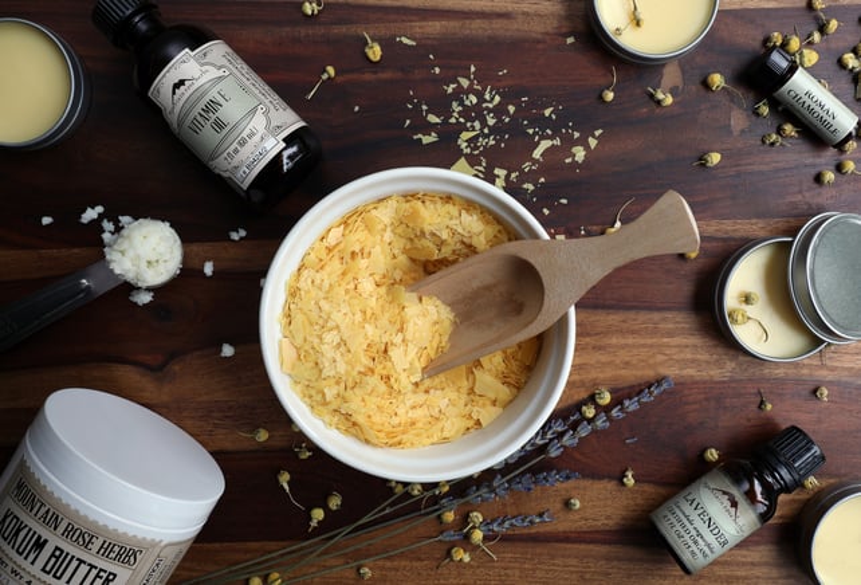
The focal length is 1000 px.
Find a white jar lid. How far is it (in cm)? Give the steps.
Pixel: (125, 460)
Opposite edges: (36, 416), (213, 505)
Apparent size = √((213 - 36)² + (505 - 416)²) = 198 px
Real size ≈ 7.0 cm
Depth = focal length × real size / apparent size = 1000 × 7.0 / 198 = 35.4 cm
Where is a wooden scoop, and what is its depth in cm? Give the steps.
Pixel: (543, 279)
Opposite edges: (425, 368), (691, 215)
Apparent size = √((691 - 425)² + (368 - 215)²) = 307 px
Real size ≈ 11.0 cm
Depth = focal length × real size / apparent size = 1000 × 11.0 / 307 = 35.8 cm
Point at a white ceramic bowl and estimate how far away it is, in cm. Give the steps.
Pixel: (467, 444)
Opposite edges: (338, 189), (483, 468)
Apparent size = √((483 - 338)² + (468 - 189)²) = 314 px
Real size ≈ 11.7 cm
Depth = focal length × real size / apparent size = 1000 × 11.7 / 314 = 37.3 cm
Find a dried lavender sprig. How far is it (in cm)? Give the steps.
Pixel: (570, 436)
Opposite edges: (494, 466), (672, 384)
Apparent size = √((672 - 494)² + (466 - 384)²) = 196 px
Real size ≈ 8.2 cm
Depth = focal length × real size / apparent size = 1000 × 8.2 / 196 = 41.8 cm
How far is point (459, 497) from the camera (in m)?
0.422
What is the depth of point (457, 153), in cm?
41.6
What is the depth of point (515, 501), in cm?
42.6
